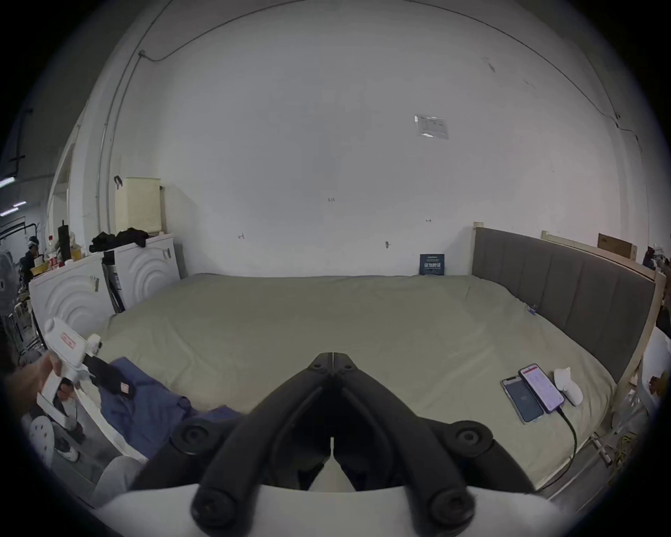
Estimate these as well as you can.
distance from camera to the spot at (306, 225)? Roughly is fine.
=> 122 centimeters
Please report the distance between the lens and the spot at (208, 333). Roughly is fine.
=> 58 centimeters
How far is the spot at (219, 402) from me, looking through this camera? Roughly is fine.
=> 32 centimeters
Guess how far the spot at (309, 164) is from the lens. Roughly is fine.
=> 112 centimeters
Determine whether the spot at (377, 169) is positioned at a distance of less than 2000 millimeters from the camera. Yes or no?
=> Yes
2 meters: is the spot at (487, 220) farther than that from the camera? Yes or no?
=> No
